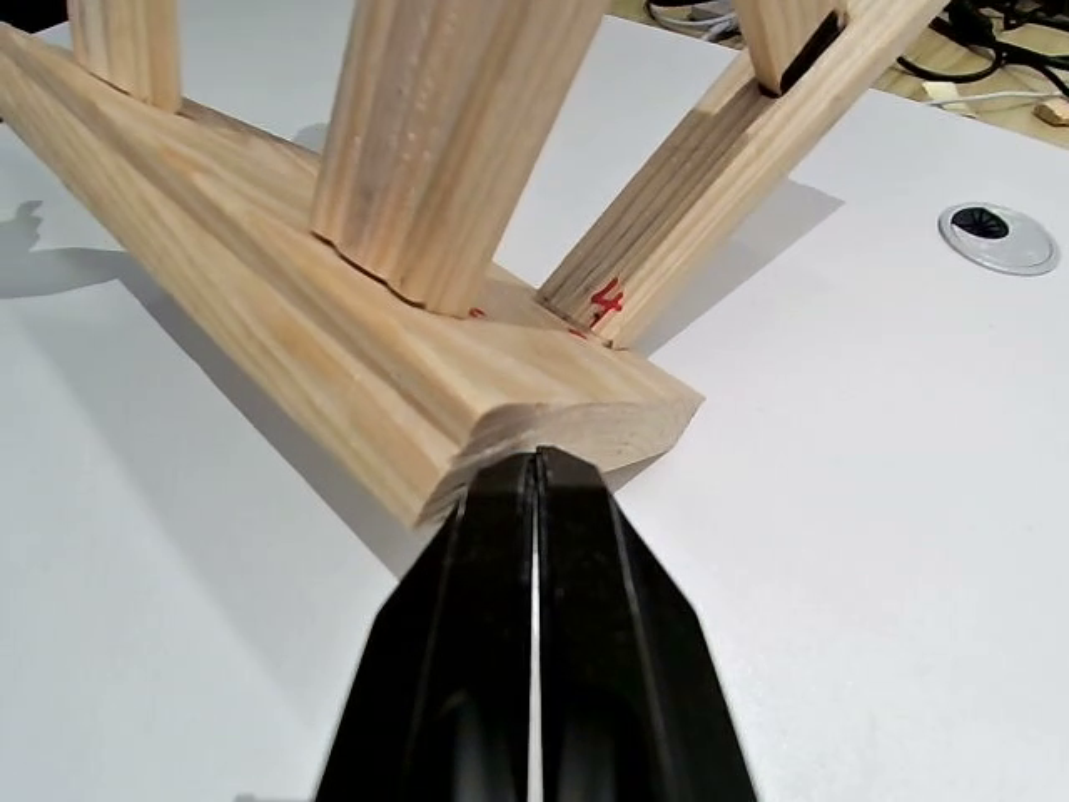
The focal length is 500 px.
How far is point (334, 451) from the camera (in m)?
0.105
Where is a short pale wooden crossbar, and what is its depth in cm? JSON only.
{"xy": [339, 271], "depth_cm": 10.8}
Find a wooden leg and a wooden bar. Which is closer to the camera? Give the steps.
Wooden leg: at (455, 84), depth ≈ 9.4 cm
Wooden bar: at (124, 37), depth ≈ 15.6 cm
Comparison: 9.4 < 15.6
Closer: wooden leg
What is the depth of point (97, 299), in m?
0.254
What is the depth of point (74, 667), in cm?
16.1
